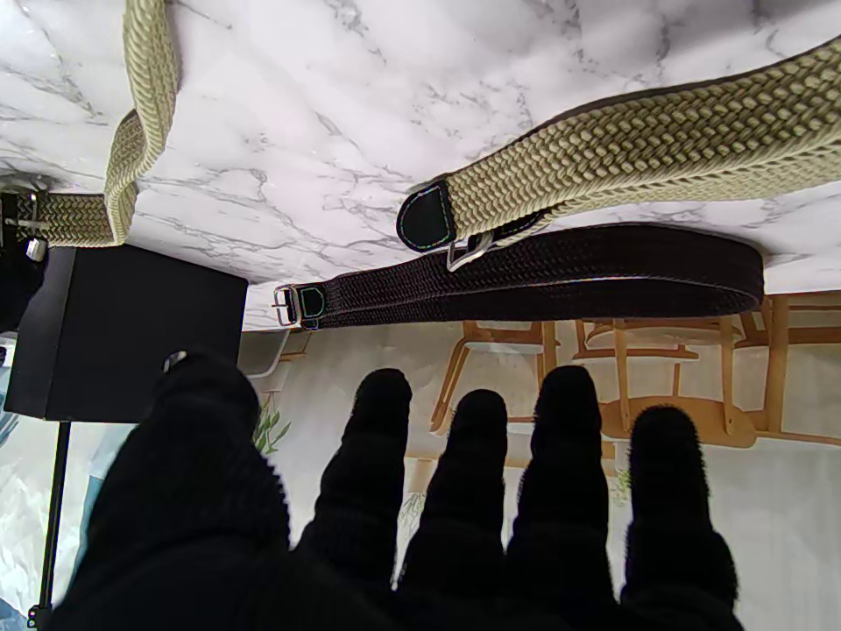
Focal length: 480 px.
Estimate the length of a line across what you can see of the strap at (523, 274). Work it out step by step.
Actual size ~ 34.4 cm
Opposite edges: (327, 280), (762, 267)
Size in pixels = sqrt((762 - 327)**2 + (280 - 267)**2) = 435 px
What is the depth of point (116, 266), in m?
0.389
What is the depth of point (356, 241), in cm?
35.0
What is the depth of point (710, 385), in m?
0.601
